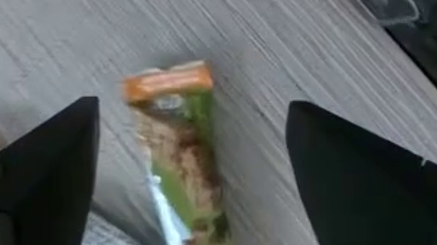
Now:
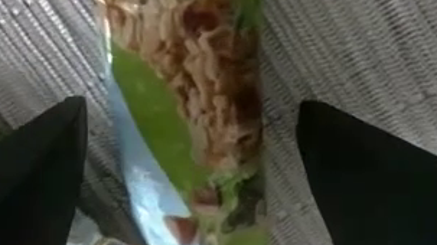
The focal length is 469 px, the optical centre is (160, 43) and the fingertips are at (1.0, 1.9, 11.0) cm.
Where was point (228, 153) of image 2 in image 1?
[206, 203]
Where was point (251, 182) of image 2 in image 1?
[220, 219]
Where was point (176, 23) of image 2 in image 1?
[177, 146]
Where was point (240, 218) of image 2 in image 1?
[217, 238]
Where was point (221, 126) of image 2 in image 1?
[201, 190]
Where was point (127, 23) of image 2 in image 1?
[155, 147]
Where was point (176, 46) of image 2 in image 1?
[178, 156]
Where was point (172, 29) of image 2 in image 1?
[175, 148]
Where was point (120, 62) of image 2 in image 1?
[156, 168]
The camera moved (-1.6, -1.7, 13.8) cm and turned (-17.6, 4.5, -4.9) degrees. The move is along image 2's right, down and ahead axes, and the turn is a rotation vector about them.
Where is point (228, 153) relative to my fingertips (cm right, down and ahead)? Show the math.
In image 1: (206, 203)
Lens distortion: small
Without the rotation = (206, 203) rotated by (17.6, -4.5, 4.9) degrees = (160, 55)
Parallax in y = 55 - 153 = -98 px
Pixels from centre = 55 - 43 = 12 px
Depth = (focal length * move down - pixels from centre * move ahead) / parallax = (469 * (-1.7) - 12 * 13.8) / (-98) = (-797.3 - 165.6) / (-98) = -962.9 / (-98) = 9.8 cm
Right of the camera = (x - centre x) * depth / focal length = (228 - 160) * 9.8 / 469 = 1.4 cm
Down from the camera = (y - centre y) * depth / focal length = (153 - 43) * 9.8 / 469 = 2.3 cm
From the fingertips = (right, down, depth) - fingertips = (1.4, 2.3, 9.8) - (1.0, 1.9, 11.0) = (0.4, 0.4, -1.2) cm
Would the fingertips close on that exact spot? yes
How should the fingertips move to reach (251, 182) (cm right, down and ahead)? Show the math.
In image 1: (220, 219)
Lens distortion: small
Without the rotation = (220, 219) rotated by (17.6, -4.5, 4.9) degrees = (172, 69)
Parallax in y = 69 - 182 = -113 px
Pixels from centre = 69 - 43 = 26 px
Depth = (focal length * move down - pixels from centre * move ahead) / parallax = (469 * (-1.7) - 26 * 13.8) / (-113) = (-797.3 - 358.8) / (-113) = -1156.1 / (-113) = 10.2 cm
Right of the camera = (x - centre x) * depth / focal length = (251 - 160) * 10.2 / 469 = 2.0 cm
Down from the camera = (y - centre y) * depth / focal length = (182 - 43) * 10.2 / 469 = 3.0 cm
From the fingertips = (right, down, depth) - fingertips = (2.0, 3.0, 10.2) - (1.0, 1.9, 11.0) = (1.0, 1.1, -0.8) cm
Would the fingertips close on that exact spot? yes
